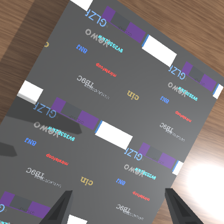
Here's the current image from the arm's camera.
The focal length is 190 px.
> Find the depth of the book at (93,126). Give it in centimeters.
about 15.5 cm
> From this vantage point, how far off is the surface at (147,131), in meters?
about 0.165 m
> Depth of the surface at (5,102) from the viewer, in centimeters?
about 15.5 cm
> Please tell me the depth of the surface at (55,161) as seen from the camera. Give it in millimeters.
about 152 mm
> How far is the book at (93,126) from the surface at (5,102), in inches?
about 2.9 in
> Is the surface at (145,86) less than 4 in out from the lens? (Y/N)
N
